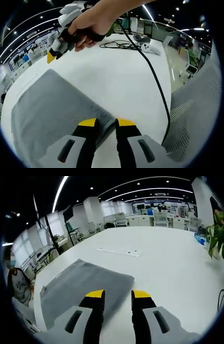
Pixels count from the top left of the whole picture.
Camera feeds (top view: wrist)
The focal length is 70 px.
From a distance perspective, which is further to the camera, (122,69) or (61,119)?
(122,69)

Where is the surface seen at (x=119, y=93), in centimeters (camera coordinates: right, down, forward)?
(2.3, 1.7, 17.3)

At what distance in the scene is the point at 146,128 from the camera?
106mm

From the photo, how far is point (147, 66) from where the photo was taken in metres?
0.259

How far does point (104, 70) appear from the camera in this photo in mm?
243

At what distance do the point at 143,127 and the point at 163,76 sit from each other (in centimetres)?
20.2

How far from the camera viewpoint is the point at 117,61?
0.951 feet

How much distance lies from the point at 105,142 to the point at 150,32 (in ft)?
21.811

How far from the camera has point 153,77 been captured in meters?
0.210

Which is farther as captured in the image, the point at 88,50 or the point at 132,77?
the point at 88,50

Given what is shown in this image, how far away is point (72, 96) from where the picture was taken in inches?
6.33

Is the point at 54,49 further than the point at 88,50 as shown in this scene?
No

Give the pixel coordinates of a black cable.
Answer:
[156,80]

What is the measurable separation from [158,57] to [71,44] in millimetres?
430

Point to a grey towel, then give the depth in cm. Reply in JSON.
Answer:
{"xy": [52, 112], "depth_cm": 12.6}

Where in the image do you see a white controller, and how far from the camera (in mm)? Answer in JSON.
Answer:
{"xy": [150, 48], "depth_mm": 362}

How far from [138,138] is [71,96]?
0.162 m

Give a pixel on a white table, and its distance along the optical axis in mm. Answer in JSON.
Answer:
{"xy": [119, 80], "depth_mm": 205}

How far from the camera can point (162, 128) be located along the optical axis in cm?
9.9

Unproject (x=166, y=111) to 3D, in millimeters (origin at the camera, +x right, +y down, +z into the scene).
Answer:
(127, 59, 125)

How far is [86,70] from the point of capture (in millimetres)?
252
